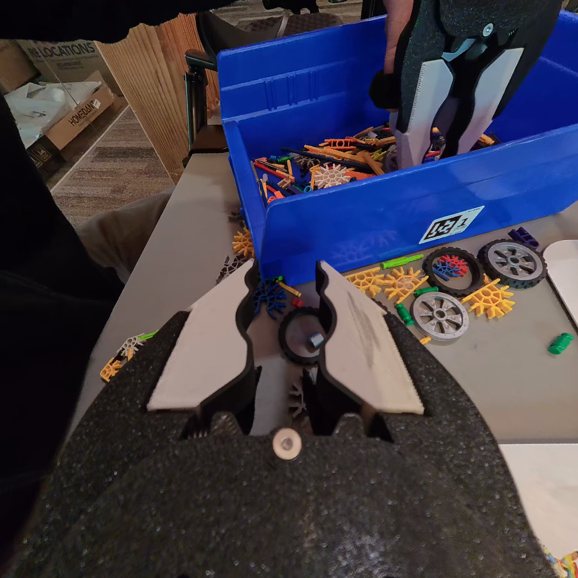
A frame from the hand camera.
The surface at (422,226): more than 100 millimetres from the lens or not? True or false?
true
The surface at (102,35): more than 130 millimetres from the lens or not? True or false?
true
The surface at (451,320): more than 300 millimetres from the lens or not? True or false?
false
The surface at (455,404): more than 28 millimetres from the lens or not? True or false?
true
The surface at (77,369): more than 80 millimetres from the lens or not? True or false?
true
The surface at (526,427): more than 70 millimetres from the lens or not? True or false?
true
